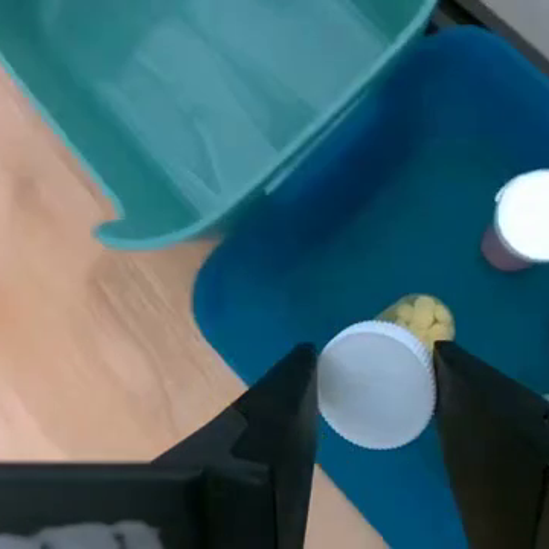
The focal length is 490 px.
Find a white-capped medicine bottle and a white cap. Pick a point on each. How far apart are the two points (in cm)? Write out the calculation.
White-capped medicine bottle: at (371, 380), depth ≈ 10.0 cm
White cap: at (366, 412), depth ≈ 10.2 cm
Difference in the image plane ≈ 0.7 cm
Depth difference = 10.2 − 10.0 = 0.2 cm
Straight-line distance = √(difference in the image plane² + depth difference²) = √(0.7² + 0.2²) = 0.7 cm
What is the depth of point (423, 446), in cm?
20.1
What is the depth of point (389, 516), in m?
0.149
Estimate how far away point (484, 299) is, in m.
0.201
